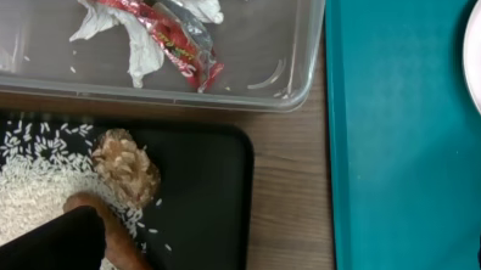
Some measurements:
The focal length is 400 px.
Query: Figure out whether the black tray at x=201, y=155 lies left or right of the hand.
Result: My answer: left.
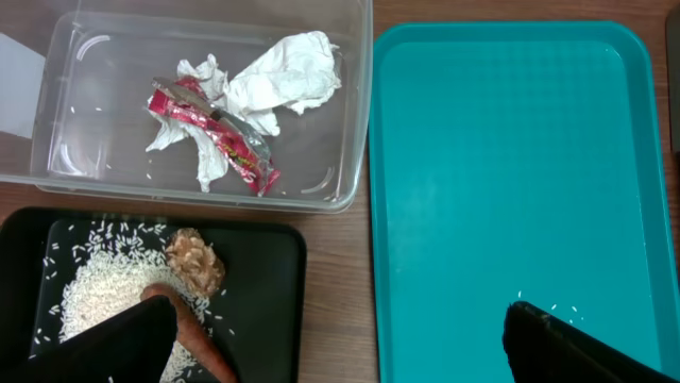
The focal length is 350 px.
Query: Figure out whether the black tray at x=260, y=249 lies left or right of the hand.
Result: My answer: left.
